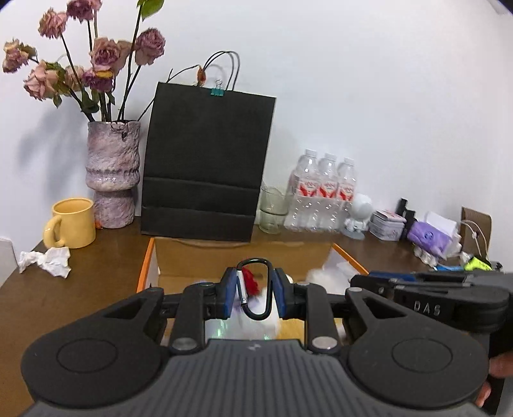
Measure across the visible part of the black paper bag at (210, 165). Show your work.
True span ≈ 25.4 cm
Edges: (144, 156), (263, 173)
Apparent span = √((263 − 144)² + (173 − 156)²) = 120 px
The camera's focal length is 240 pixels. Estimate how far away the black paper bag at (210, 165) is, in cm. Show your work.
Distance = focal length × true span / apparent span = 240 × 25.4 / 120 = 50.8 cm
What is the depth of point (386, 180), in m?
0.733
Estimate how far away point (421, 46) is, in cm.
56.5
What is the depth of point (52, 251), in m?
0.311
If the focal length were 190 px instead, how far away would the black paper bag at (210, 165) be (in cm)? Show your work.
Distance = focal length × true span / apparent span = 190 × 25.4 / 120 = 40.2 cm
